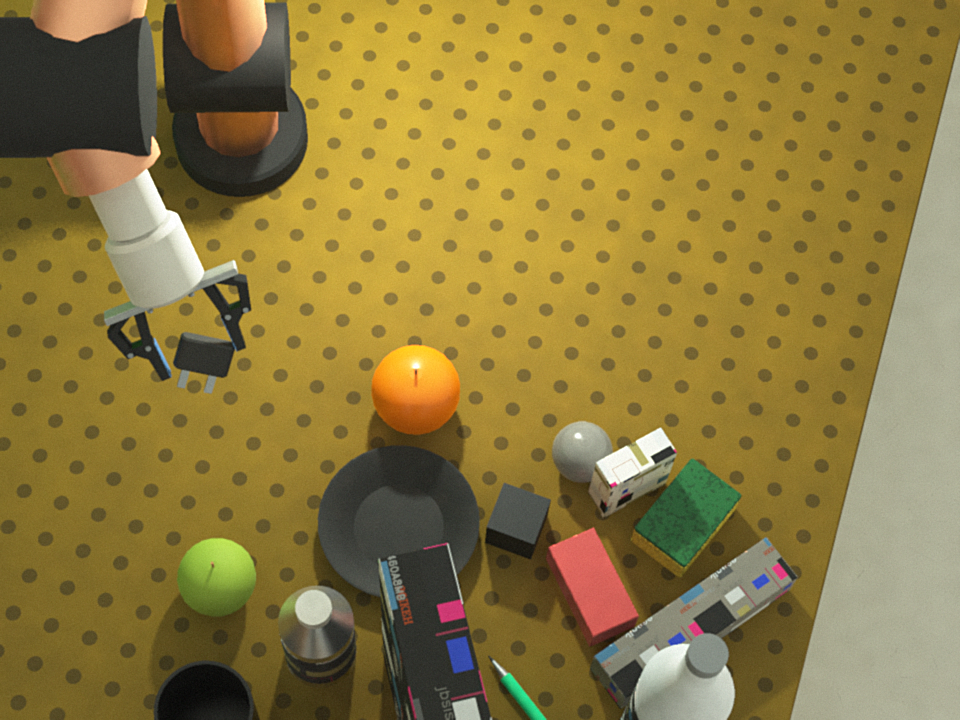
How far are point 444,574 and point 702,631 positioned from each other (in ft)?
1.126

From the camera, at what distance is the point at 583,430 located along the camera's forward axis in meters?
1.698

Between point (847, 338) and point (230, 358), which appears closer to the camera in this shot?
point (230, 358)

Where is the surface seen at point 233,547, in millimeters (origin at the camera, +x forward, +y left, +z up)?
(1641, 219, -167)

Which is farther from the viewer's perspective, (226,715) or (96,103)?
(226,715)

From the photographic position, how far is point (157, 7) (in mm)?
1935

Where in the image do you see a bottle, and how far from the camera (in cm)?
[318, 636], 154.3 cm

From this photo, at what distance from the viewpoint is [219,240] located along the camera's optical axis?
71.88 inches

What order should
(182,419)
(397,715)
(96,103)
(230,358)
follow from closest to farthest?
(96,103) → (230,358) → (397,715) → (182,419)

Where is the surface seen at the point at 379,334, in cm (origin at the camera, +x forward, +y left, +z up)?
(179.0, 9.8, 2.5)

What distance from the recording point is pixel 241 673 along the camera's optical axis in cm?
165.0

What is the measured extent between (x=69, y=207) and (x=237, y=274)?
1.528ft

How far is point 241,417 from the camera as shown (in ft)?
5.742

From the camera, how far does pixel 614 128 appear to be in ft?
6.213

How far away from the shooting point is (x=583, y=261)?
72.06 inches

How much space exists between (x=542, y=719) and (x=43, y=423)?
54.5cm

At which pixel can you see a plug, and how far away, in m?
[203,358], 1.462 m

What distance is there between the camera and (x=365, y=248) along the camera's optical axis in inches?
71.96

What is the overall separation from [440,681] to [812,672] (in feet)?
3.772
